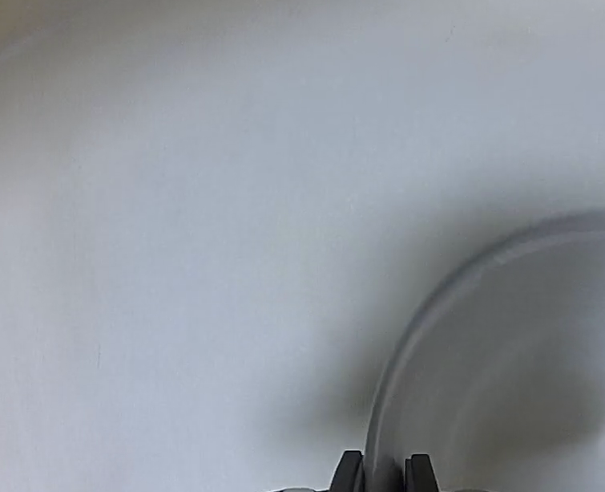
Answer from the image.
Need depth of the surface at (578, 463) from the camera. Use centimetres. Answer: around 17.8 centimetres
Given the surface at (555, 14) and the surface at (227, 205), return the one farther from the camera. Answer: the surface at (555, 14)
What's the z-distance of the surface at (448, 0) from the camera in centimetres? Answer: around 36.1 centimetres
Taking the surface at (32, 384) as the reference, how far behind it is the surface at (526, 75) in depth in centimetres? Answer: around 5.6 centimetres
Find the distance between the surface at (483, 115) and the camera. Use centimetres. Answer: around 29.8 centimetres
